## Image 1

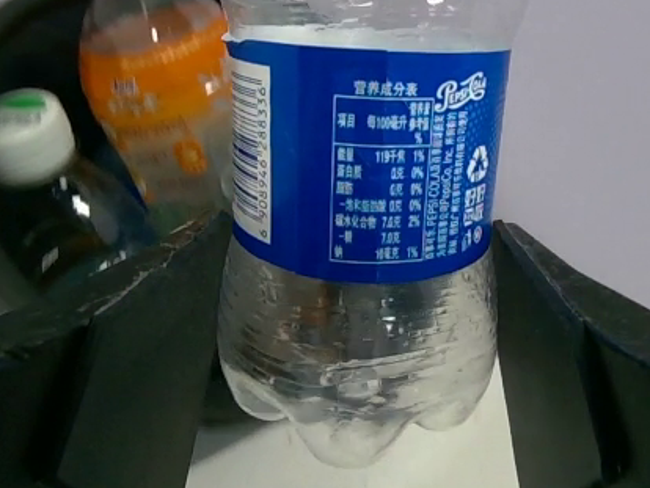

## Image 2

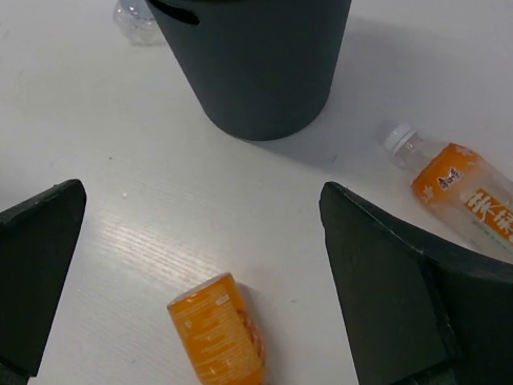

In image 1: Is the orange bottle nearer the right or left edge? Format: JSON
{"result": "left"}
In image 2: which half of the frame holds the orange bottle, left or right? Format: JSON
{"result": "right"}
